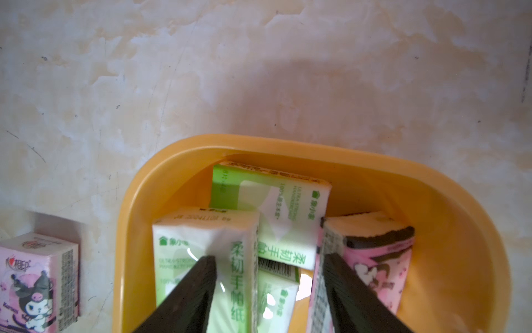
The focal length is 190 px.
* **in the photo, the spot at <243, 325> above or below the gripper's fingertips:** below
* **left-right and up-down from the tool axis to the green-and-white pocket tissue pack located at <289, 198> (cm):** right 1.2, then up 2.3
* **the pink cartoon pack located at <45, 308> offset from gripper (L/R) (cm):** left 18.1
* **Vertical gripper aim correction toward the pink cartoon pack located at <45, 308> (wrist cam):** down
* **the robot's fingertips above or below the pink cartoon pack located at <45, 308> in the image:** above
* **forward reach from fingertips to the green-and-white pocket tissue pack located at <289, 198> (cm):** 2.6
